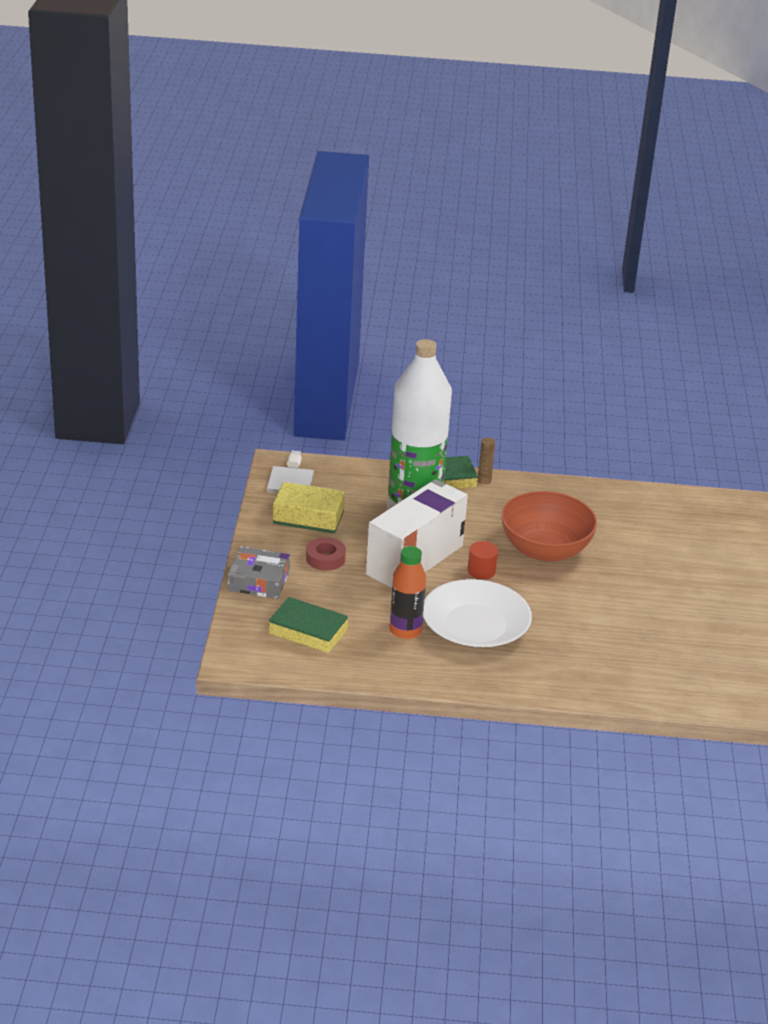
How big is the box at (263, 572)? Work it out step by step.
Real size ≈ 8.4 cm
Endpoints: (231, 568), (286, 576)
Size in the image = √((286 - 231)² + (576 - 568)²) = 56 px
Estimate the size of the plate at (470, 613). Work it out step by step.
Real size ≈ 15.7 cm
Endpoints: (424, 613), (530, 613)
Size in the image = 530 - 424 = 106 px
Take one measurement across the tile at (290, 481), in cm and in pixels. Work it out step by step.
Real size ≈ 6.6 cm
Endpoints: (270, 479), (310, 483)
Size in the image = √((310 - 270)² + (483 - 479)²) = 40 px
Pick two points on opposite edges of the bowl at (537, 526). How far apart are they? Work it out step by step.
Real size ≈ 14.5 cm
Endpoints: (503, 526), (596, 526)
Size in the image = 596 - 503 = 93 px
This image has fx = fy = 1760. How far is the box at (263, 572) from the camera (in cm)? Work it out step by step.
Distance = focal length · real size / size in the image = 1760 · 8.4 / 56 = 264.0 cm
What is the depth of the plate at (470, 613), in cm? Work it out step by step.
Distance = focal length · real size / size in the image = 1760 · 15.7 / 106 = 260.7 cm
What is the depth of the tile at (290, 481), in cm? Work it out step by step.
Distance = focal length · real size / size in the image = 1760 · 6.6 / 40 = 290.4 cm
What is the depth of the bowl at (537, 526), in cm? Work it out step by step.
Distance = focal length · real size / size in the image = 1760 · 14.5 / 93 = 274.4 cm
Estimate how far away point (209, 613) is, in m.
3.958
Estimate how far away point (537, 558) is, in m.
2.718
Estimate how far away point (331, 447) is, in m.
4.558
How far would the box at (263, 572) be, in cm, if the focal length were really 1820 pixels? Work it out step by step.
Distance = focal length · real size / size in the image = 1820 · 8.4 / 56 = 273.0 cm
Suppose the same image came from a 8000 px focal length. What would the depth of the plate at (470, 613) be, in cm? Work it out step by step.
Distance = focal length · real size / size in the image = 8000 · 15.7 / 106 = 1184.9 cm
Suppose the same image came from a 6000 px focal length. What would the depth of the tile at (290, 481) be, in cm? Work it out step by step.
Distance = focal length · real size / size in the image = 6000 · 6.6 / 40 = 990.0 cm
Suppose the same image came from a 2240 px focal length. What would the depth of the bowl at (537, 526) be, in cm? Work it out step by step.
Distance = focal length · real size / size in the image = 2240 · 14.5 / 93 = 349.2 cm
